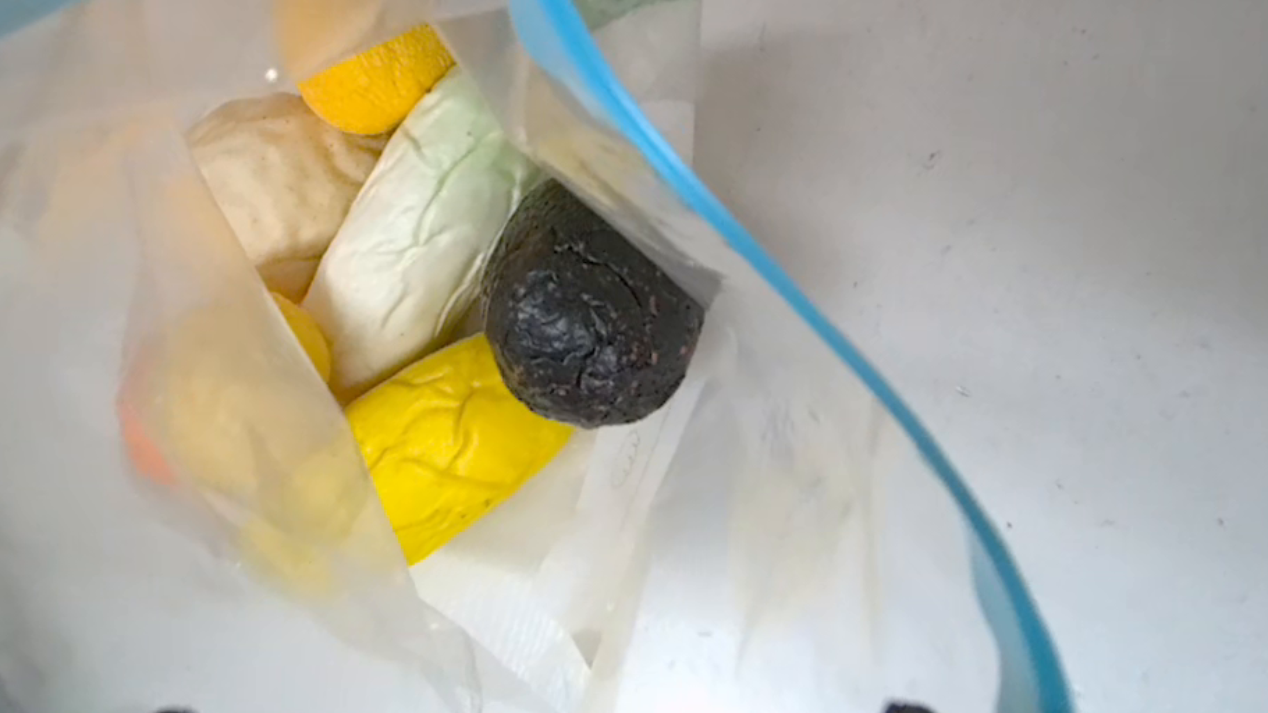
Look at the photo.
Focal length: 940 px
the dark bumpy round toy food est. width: 0.053 m
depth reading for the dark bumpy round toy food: 0.213 m
